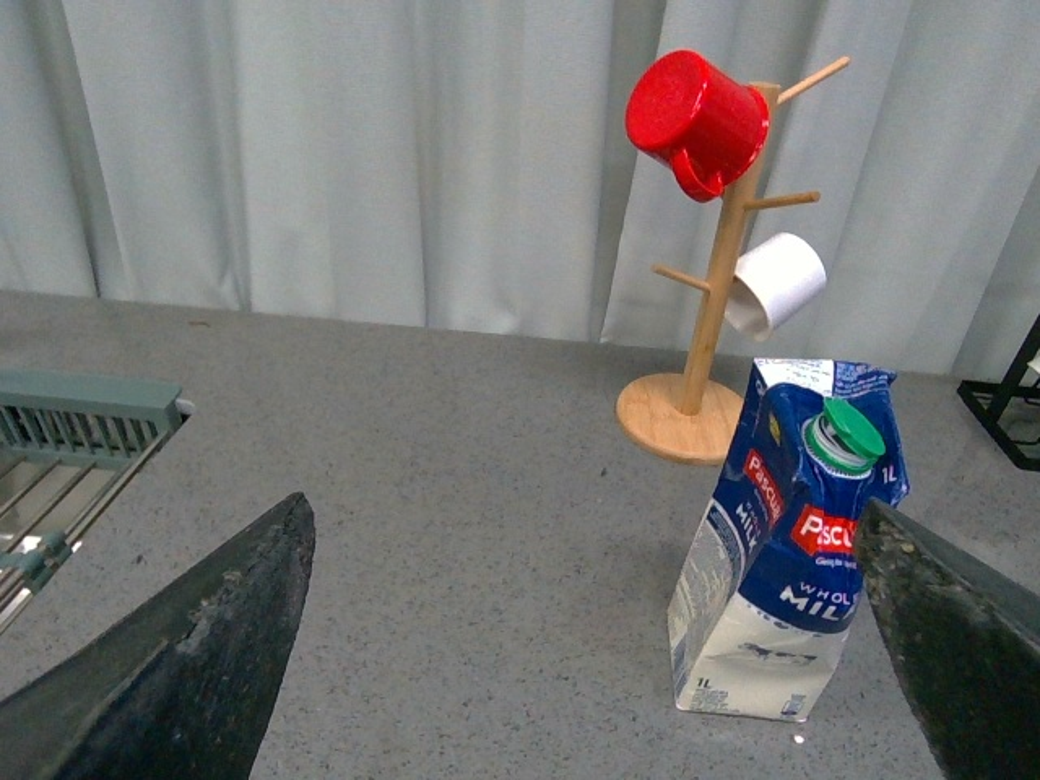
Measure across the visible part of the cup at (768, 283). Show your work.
Physical size ≈ 6.3 cm
Edge pixels: (744, 255), (794, 313)
Apparent size = sqrt((794 - 744)^2 + (313 - 255)^2) = 77 px
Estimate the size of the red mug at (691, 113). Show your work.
Physical size ≈ 9.2 cm
Edge pixels: (647, 72), (748, 166)
Apparent size = sqrt((748 - 647)^2 + (166 - 72)^2) = 138 px
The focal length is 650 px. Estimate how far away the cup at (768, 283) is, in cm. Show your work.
Distance from the camera = focal length * physical size / apparent size = 650 * 6.3 / 77 = 53.2 cm
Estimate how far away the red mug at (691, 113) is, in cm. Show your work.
Distance from the camera = focal length * physical size / apparent size = 650 * 9.2 / 138 = 43.3 cm
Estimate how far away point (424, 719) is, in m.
0.356
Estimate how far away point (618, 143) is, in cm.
61.8
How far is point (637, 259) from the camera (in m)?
0.655
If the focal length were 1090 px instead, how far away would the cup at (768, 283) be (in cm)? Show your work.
Distance from the camera = focal length * physical size / apparent size = 1090 * 6.3 / 77 = 89.2 cm
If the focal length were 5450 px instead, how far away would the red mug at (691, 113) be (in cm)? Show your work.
Distance from the camera = focal length * physical size / apparent size = 5450 * 9.2 / 138 = 363.3 cm
